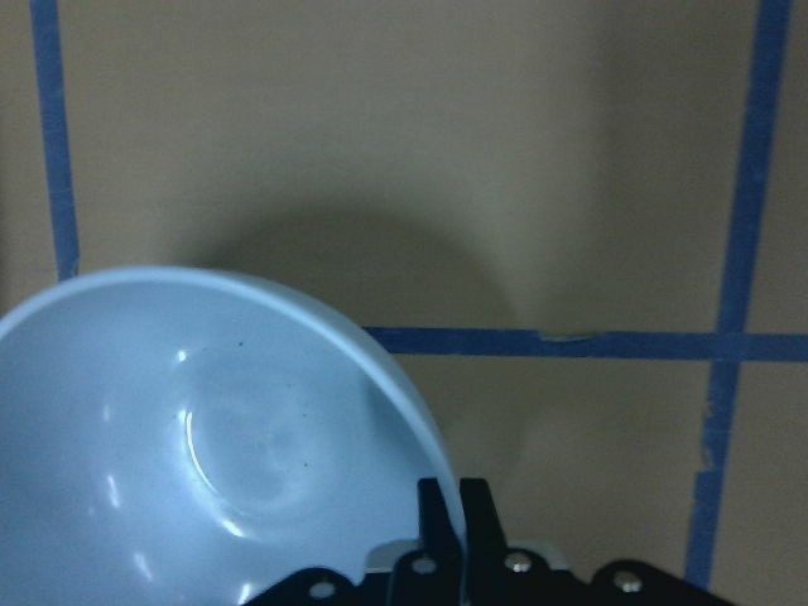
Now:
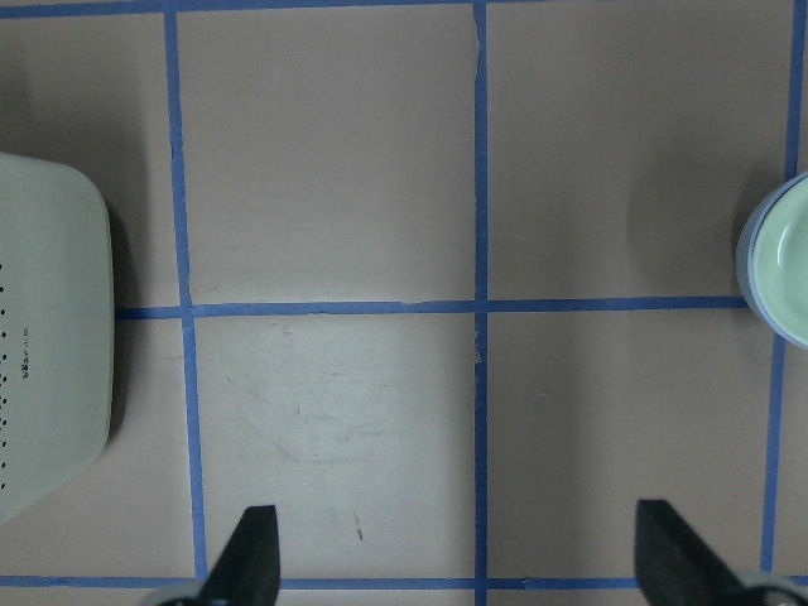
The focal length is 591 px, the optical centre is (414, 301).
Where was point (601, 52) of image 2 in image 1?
out of view
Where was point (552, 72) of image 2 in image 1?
out of view
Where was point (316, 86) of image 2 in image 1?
out of view
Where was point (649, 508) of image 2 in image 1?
on the gripper
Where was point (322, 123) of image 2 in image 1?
out of view
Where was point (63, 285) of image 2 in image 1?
out of view
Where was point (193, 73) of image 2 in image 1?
out of view
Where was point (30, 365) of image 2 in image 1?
out of view
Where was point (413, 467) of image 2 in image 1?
out of view
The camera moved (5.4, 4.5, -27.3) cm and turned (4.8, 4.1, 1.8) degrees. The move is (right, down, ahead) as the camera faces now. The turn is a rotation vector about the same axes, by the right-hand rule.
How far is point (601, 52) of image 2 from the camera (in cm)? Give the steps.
In image 1: out of view, so can't triangulate
Depth by eye ≈ 44.7 cm
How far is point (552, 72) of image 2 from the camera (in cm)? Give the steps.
In image 1: out of view, so can't triangulate
Depth by eye ≈ 45.0 cm
